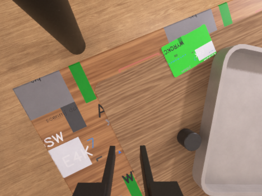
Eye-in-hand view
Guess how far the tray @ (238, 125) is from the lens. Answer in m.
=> 0.302 metres.
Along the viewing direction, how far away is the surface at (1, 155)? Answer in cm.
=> 80.2 centimetres.
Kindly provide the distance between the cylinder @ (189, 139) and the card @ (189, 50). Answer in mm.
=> 145 millimetres.
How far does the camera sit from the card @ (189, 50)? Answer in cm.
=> 26.8 centimetres.
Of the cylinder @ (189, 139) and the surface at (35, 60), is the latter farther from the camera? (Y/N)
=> Y.
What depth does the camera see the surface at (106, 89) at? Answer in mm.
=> 251 millimetres.
